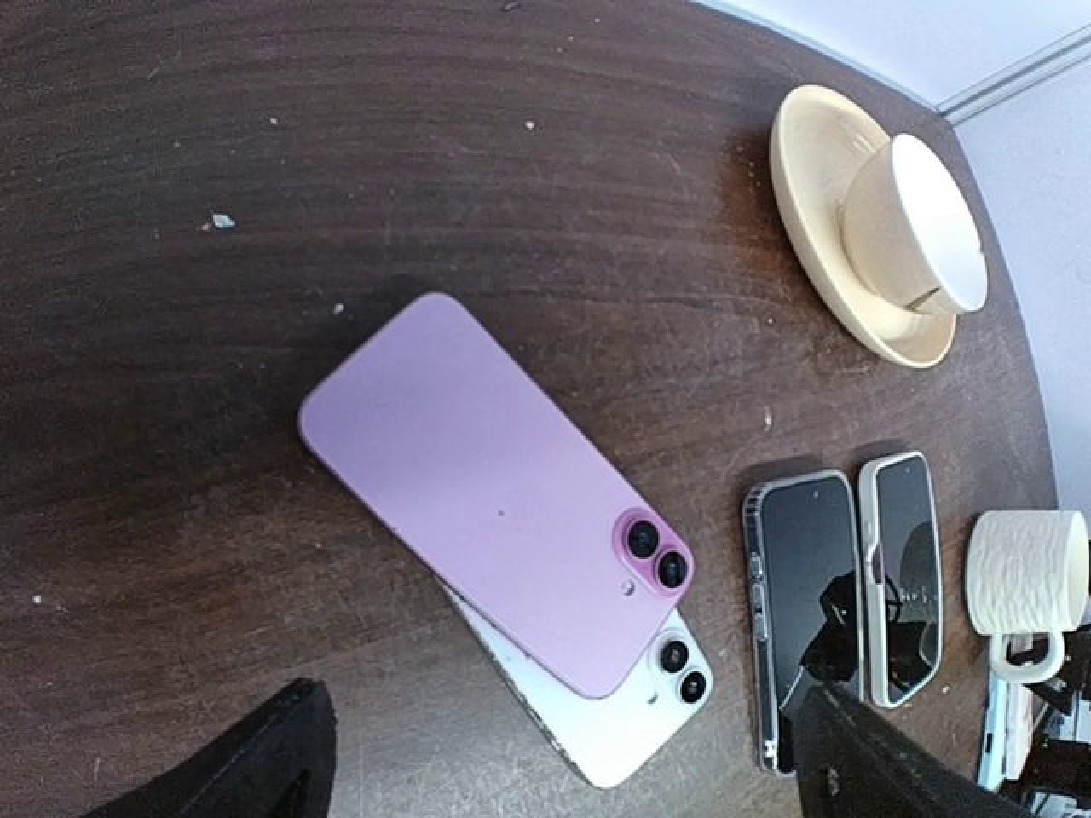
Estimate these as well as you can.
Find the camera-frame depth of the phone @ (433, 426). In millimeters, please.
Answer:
179mm
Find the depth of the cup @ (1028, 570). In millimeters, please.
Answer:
304mm
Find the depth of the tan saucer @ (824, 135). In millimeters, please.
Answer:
324mm
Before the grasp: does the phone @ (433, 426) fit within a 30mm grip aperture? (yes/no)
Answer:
no
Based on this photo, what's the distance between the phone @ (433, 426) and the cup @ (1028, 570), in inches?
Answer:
15.9in
